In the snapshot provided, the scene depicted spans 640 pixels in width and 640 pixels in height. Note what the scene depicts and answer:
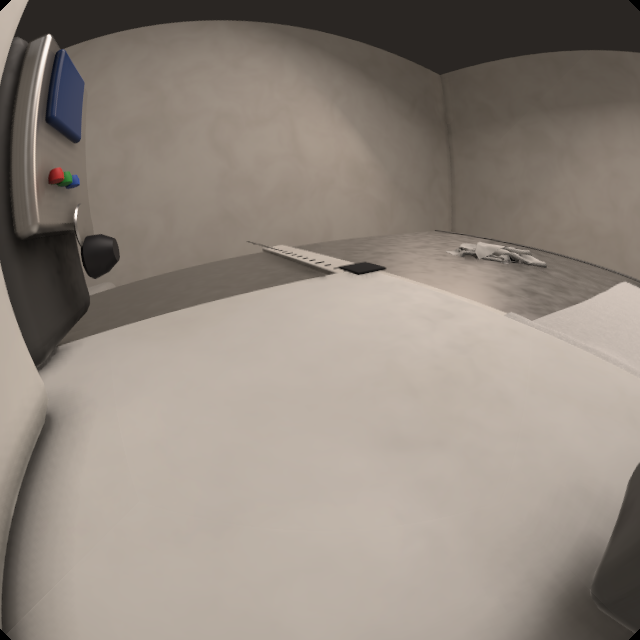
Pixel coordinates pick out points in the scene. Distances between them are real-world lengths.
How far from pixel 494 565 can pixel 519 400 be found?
0.107 meters

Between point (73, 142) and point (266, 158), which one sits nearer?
point (73, 142)

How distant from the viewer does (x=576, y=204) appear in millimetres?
1671

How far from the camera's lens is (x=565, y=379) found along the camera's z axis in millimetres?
136

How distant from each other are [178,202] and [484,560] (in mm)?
2314

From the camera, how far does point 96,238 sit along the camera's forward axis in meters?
0.275

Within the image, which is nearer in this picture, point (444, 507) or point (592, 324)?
point (444, 507)

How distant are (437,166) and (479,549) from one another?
3.782 meters

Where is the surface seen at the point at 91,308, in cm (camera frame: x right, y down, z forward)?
(-75.1, -3.8, 65.6)

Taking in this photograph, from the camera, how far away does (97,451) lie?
11.0 cm

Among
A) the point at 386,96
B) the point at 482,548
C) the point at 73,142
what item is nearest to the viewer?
the point at 482,548

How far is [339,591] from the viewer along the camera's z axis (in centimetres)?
5.8

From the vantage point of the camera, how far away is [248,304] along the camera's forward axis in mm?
326

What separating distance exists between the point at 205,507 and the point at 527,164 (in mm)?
3568

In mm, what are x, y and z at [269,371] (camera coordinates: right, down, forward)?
(-37, 37, 190)

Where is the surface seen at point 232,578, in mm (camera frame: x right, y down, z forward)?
(-32, 94, 62)

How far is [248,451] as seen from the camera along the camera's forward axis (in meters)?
0.123

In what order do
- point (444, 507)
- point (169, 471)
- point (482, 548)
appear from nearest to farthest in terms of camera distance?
point (482, 548) → point (444, 507) → point (169, 471)

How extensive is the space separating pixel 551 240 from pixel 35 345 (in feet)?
11.697

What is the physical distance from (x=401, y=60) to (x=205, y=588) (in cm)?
399.4

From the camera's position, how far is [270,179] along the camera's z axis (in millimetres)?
2057

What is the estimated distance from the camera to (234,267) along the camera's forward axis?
2.986 ft

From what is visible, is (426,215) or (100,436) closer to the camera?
(100,436)
